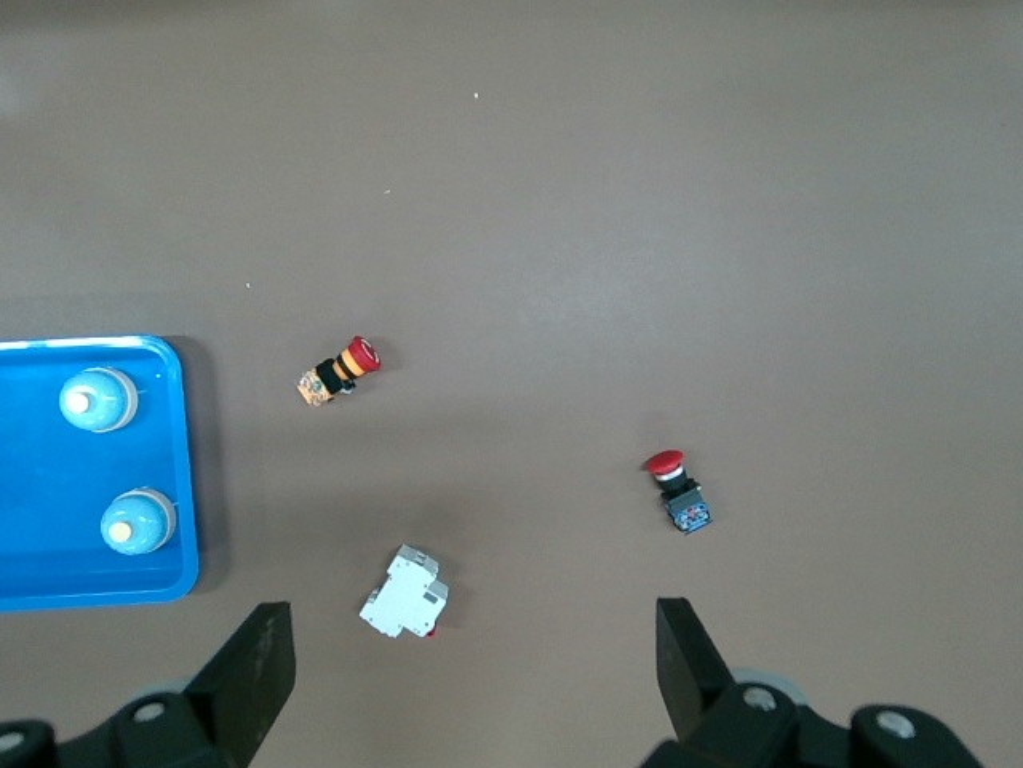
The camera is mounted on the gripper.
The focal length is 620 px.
A grasp on the white circuit breaker requires a jaw opening of about sixty-four millimetres.
Measured in 3D, the distance from the tray seen at (48,480) to the orange-and-red button seen at (339,373) is three hundred twenty-eight millimetres.
The white circuit breaker seen at (406,591) lies at a distance from the red push button seen at (678,488) of about two hundred eighty-five millimetres.
